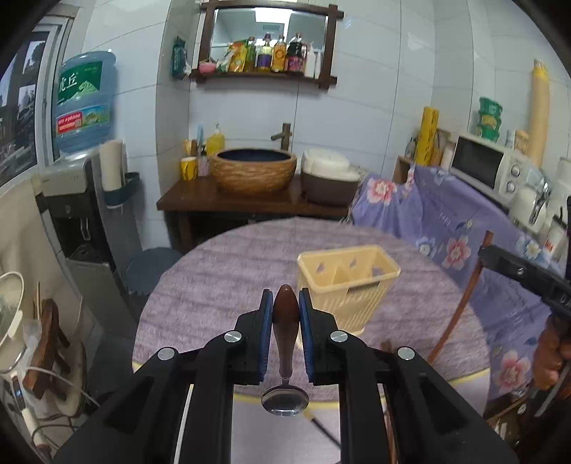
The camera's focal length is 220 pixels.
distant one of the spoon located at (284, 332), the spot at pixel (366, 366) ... the spoon located at (284, 332)
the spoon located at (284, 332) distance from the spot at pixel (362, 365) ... 2.3 inches
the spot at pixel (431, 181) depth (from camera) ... 36.2 inches
